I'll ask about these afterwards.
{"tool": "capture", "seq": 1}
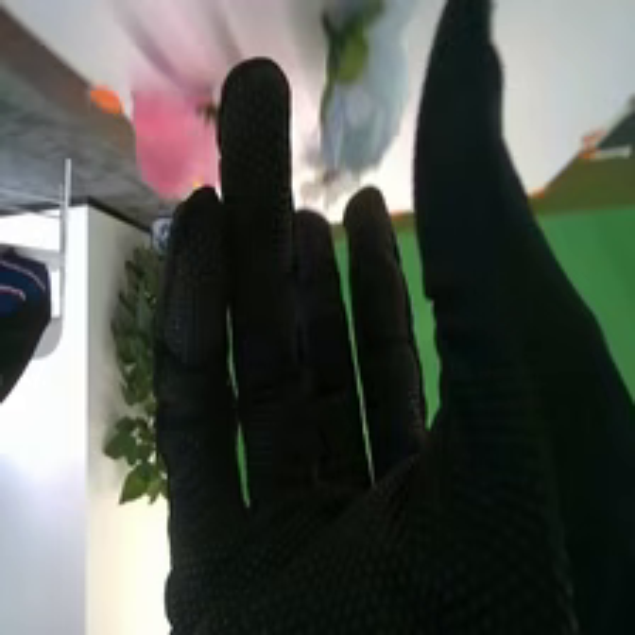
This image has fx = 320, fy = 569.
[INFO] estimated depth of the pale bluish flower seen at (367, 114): 136 mm
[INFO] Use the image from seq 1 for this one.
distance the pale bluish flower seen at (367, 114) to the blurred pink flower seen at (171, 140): 95 mm
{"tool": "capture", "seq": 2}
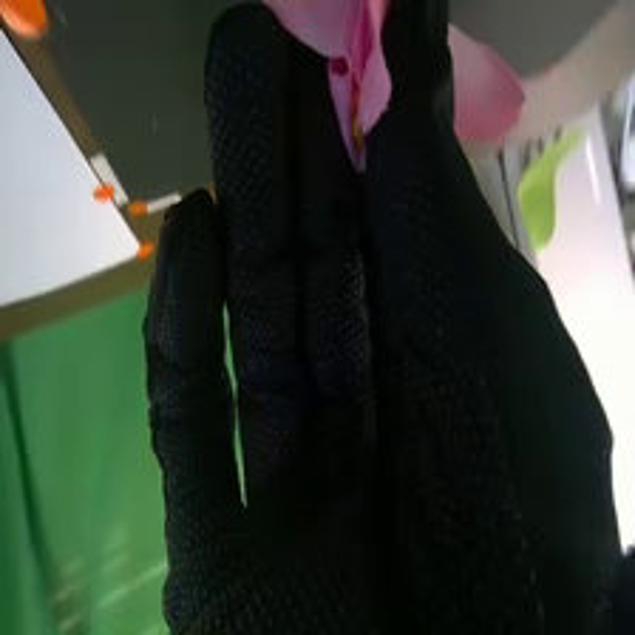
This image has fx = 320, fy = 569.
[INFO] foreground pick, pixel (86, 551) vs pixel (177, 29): Pixel (177, 29)
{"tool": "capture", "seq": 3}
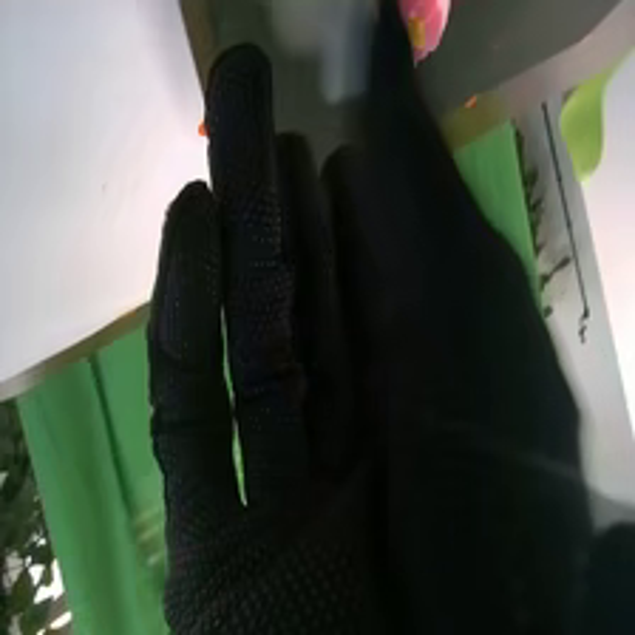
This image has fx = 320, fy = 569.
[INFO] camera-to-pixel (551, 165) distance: 2747 mm
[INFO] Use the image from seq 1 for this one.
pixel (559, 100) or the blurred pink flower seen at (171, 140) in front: The blurred pink flower seen at (171, 140)
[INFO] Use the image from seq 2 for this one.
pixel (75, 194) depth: 198 mm
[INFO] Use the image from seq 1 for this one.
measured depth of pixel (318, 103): 182 mm
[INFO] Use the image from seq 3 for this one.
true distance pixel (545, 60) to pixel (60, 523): 1524 mm
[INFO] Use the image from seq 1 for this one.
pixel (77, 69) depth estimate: 155 mm
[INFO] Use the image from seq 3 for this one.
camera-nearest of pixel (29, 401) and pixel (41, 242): Pixel (41, 242)
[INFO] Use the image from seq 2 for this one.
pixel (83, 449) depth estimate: 1049 mm
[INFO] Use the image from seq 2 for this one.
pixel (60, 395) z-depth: 1038 mm
